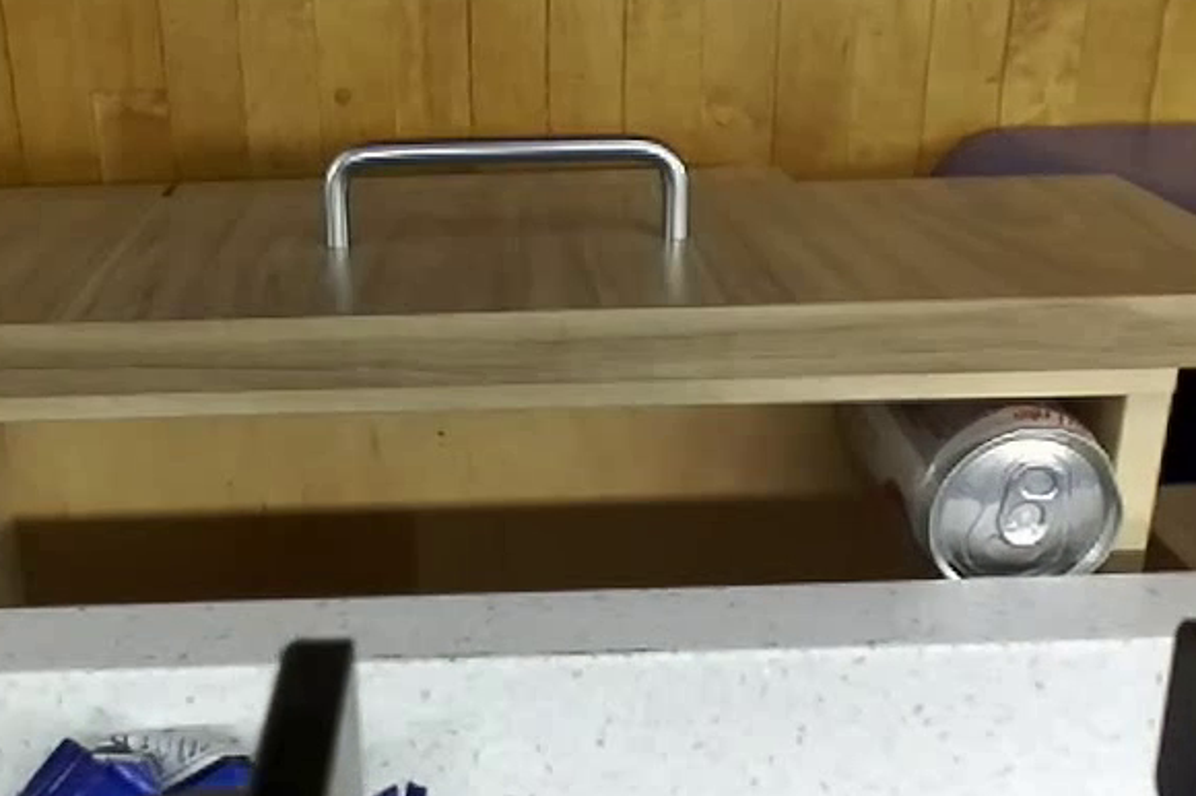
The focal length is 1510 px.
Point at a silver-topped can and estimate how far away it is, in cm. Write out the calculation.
Pixel: (1003, 473)
Edges: (895, 489), (1118, 489)
Apparent span = 1118 - 895 = 223 px
Physical span ≈ 6.0 cm
Distance from the camera = focal length · physical span / apparent span = 1510 · 6.0 / 223 = 40.6 cm
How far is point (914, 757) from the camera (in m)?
0.388
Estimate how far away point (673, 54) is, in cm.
111.0
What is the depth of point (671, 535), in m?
0.525
